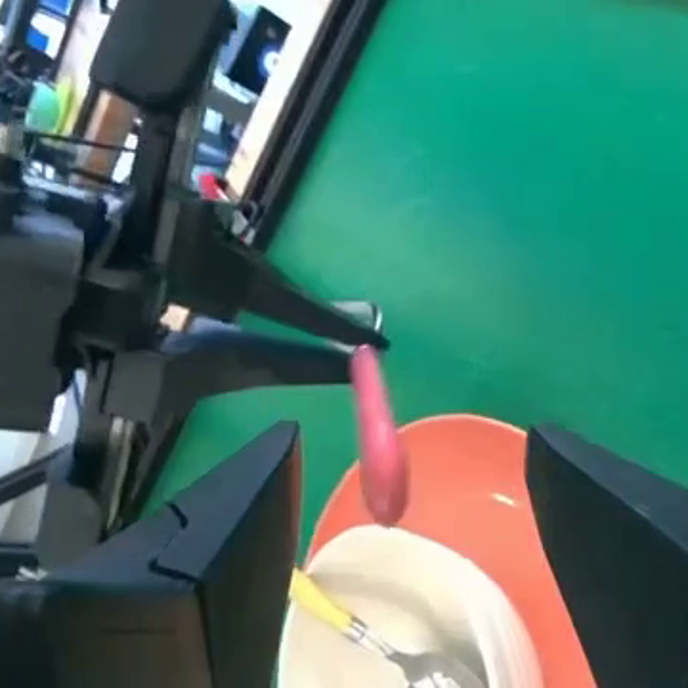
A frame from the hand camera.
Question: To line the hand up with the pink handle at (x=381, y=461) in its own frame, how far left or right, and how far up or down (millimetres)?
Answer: 8 millimetres left and 42 millimetres down

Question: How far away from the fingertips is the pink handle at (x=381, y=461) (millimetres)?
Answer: 78 millimetres

